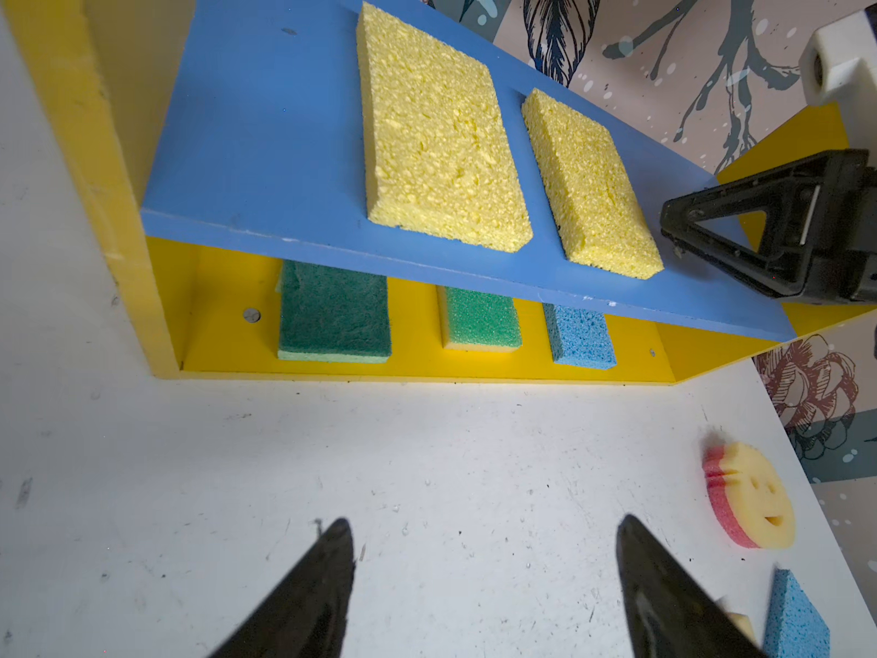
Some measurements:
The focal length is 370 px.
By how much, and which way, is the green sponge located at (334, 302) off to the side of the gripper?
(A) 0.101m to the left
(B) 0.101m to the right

(A)

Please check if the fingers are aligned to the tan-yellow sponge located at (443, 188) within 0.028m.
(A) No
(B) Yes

(A)

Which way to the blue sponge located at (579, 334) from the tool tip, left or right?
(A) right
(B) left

(A)

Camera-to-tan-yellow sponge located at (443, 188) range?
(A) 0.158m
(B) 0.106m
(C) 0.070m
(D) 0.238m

(A)

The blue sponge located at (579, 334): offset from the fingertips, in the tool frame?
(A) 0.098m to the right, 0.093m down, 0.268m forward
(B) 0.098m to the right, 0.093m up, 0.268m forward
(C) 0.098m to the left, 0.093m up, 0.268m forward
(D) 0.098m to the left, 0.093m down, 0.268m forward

(A)

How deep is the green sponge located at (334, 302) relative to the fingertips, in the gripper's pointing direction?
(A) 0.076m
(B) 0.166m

(B)

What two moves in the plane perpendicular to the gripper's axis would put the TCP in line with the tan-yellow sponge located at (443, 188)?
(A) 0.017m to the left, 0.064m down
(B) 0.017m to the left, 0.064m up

(B)

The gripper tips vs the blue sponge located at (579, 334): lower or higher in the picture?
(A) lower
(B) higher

(A)

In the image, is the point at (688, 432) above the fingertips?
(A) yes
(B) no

(A)

